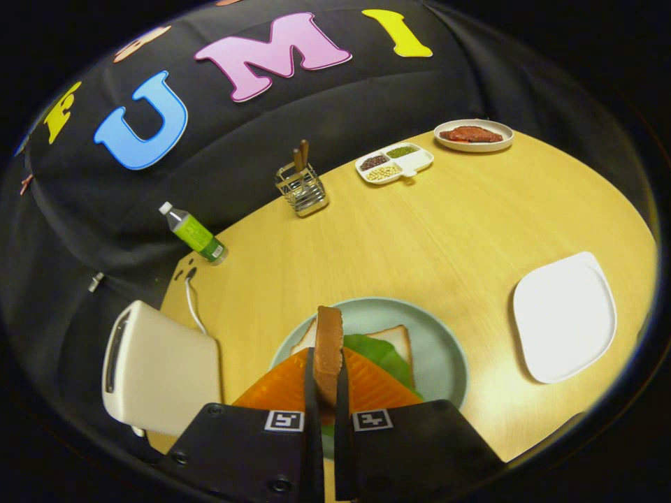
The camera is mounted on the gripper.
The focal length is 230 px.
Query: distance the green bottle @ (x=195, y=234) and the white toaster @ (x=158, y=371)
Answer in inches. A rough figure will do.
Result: 15 in.
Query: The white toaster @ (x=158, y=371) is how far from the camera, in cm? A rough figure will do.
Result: 16 cm.
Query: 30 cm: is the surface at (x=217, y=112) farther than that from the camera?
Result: Yes.
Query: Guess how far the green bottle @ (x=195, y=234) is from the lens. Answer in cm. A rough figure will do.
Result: 47 cm.
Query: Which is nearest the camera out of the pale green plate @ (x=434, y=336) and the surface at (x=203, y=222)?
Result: The pale green plate @ (x=434, y=336).
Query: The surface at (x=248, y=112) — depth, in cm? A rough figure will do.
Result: 45 cm.
